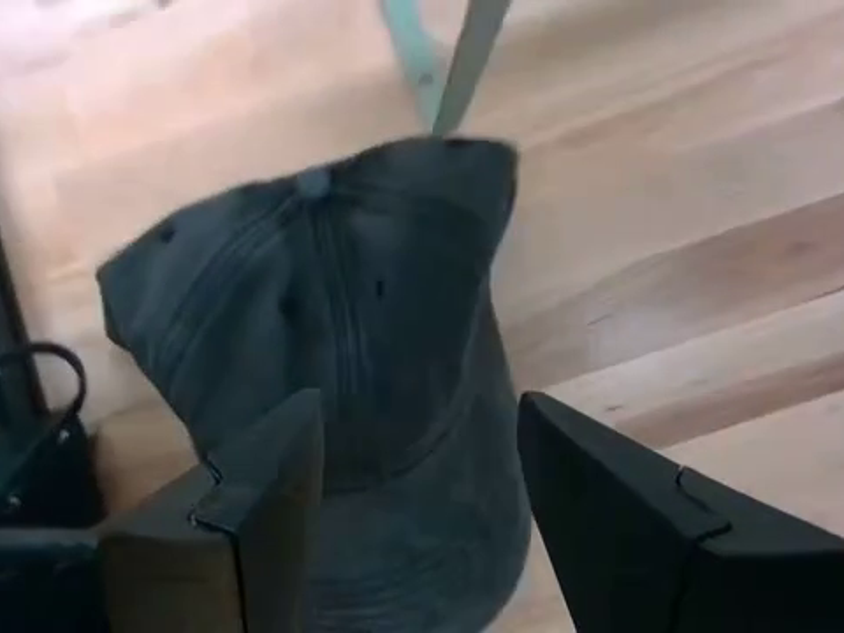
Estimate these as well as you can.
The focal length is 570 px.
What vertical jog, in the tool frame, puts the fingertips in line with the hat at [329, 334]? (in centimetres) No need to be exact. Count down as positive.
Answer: 3
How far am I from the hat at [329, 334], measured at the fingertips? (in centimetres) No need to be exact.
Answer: 12
